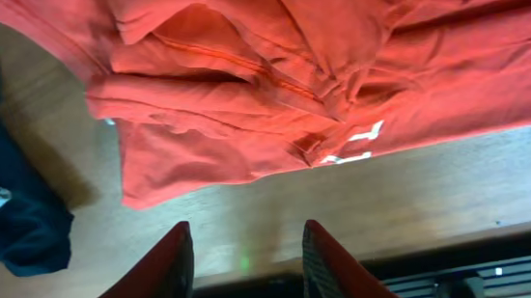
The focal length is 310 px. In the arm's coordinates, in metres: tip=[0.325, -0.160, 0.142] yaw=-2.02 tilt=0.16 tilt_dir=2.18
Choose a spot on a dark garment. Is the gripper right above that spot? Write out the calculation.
Dark garment: at (22, 237)
Going straight down, the gripper lands at: (265, 67)
Error right in the image ≈ -0.215 m
Error up in the image ≈ -0.162 m
Image right, in the arm's axes = (cos(yaw), sin(yaw)) = (cos(-2.02), sin(-2.02)) = (-0.434, -0.901)
Image up, in the arm's axes = (-sin(yaw), cos(yaw)) = (0.901, -0.434)
Move = error right × image right + error up × image up = -0.215 × (-0.434, -0.901) + (-0.162) × (0.901, -0.434) = (-0.053, 0.264) m
New position = tip + move = (0.325, -0.160) + (-0.053, 0.264) = (0.272, 0.104) m
Distance to move = √((-0.053)² + 0.264²) = 0.269 m
Lined up (within 0.02 m)? 0.269 ≥ 0.02, so no
